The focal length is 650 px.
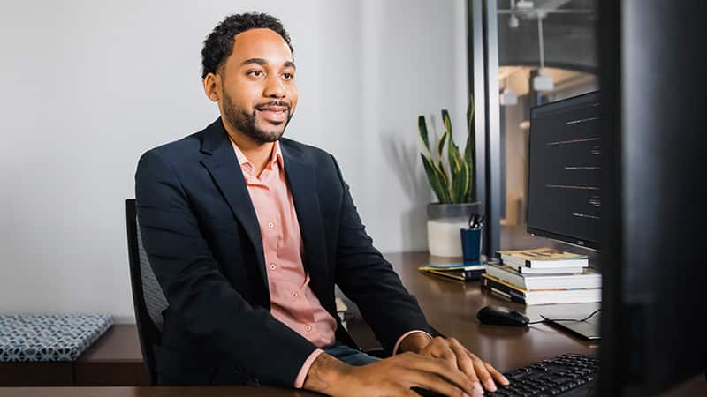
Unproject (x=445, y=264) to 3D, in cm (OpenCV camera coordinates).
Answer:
(33, 24, 234)

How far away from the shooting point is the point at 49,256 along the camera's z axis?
8.82 ft

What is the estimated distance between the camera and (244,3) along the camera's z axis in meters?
2.66

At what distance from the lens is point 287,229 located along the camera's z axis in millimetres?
1646

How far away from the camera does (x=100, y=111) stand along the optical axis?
8.64 ft

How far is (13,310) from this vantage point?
272cm

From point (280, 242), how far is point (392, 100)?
4.26 feet

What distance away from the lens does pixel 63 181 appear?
2.65 meters

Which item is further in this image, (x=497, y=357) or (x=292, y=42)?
(x=292, y=42)

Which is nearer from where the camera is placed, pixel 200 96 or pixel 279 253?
pixel 279 253

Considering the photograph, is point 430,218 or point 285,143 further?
point 430,218

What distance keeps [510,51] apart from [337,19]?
2.42 metres

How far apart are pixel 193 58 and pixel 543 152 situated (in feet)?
5.08

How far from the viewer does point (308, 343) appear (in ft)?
3.66

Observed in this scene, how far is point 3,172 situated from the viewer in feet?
8.66

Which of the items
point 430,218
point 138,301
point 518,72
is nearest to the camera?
point 138,301

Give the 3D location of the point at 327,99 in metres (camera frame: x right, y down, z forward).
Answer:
(-0.11, -0.41, 2.71)

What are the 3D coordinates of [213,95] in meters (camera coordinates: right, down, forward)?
(-0.37, -0.27, 1.74)

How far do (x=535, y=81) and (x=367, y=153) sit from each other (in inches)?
101

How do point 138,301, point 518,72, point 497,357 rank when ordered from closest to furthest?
point 497,357 < point 138,301 < point 518,72

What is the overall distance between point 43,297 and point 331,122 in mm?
1403

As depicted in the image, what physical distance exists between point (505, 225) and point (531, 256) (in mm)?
1608

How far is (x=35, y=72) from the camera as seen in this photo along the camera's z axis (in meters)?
2.62
